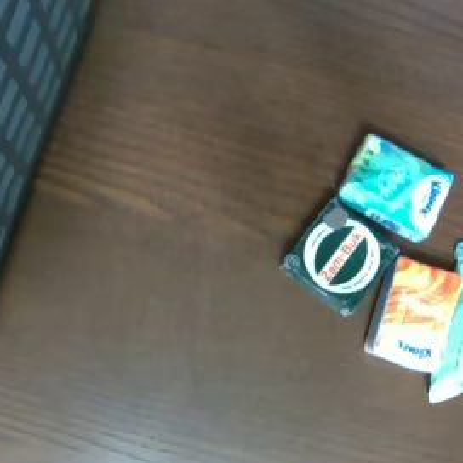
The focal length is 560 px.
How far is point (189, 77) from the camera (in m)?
0.430
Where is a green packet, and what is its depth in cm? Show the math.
Location: (339, 259)
Edge pixels: (314, 293), (367, 224)
Apparent span = sqrt((367 - 314)**2 + (293 - 224)**2) = 87 px
Actual span ~ 6.3 cm
Depth = focal length * actual span / apparent span = 560 * 6.3 / 87 = 40.6 cm
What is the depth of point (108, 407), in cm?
40.4
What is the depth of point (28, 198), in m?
0.412
